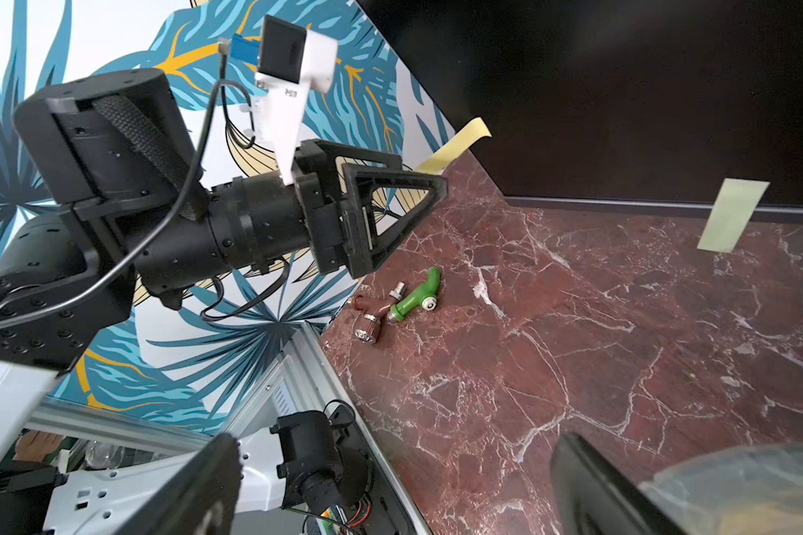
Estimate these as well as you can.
the pale green sticky note near (740, 195) left-right relation to gripper = right
the pale yellow sticky note near (476, 130) lateral side relative to the gripper = right
Up/down (gripper camera) from the gripper axis to the pale yellow sticky note near (476, 130) = up
